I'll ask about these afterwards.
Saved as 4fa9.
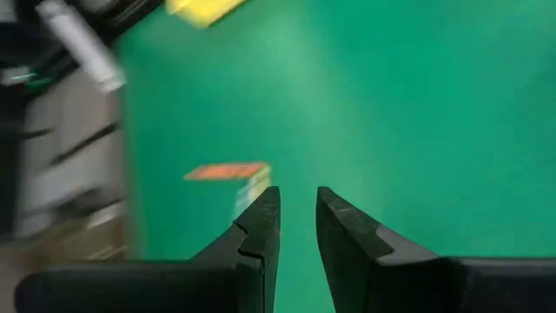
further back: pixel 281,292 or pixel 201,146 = pixel 201,146
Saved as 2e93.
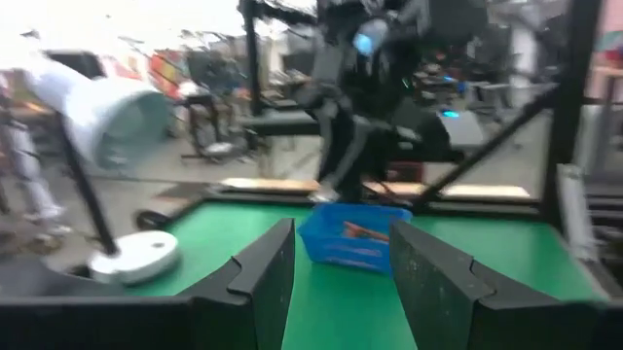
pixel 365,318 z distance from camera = 37 cm
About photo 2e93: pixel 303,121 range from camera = 102 cm
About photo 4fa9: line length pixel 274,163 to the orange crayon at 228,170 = 6 cm
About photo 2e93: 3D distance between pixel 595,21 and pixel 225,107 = 462 cm
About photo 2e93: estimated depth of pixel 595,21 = 44 cm
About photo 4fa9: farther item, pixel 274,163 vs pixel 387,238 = pixel 274,163
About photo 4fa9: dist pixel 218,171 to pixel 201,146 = 4 cm
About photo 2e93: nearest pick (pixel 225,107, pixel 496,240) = pixel 496,240
